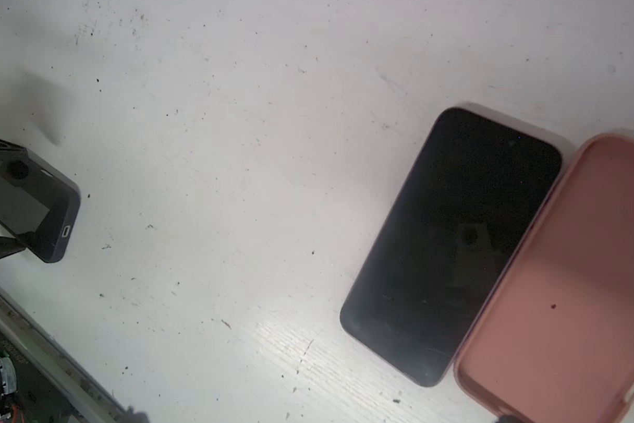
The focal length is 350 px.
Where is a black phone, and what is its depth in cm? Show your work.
Pixel: (450, 246)
Endpoints: (380, 356), (508, 126)
Apparent size = √((508 − 380)² + (356 − 126)²) = 263 px
True size ≈ 14.7 cm
Depth = focal length × true size / apparent size = 350 × 14.7 / 263 = 19.6 cm
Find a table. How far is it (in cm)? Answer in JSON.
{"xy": [244, 84], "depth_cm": 27.4}
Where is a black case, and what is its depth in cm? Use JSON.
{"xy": [70, 217], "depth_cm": 34.1}
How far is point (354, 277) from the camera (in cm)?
23.5
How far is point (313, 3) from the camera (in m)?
0.25
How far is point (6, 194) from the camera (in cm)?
37.3
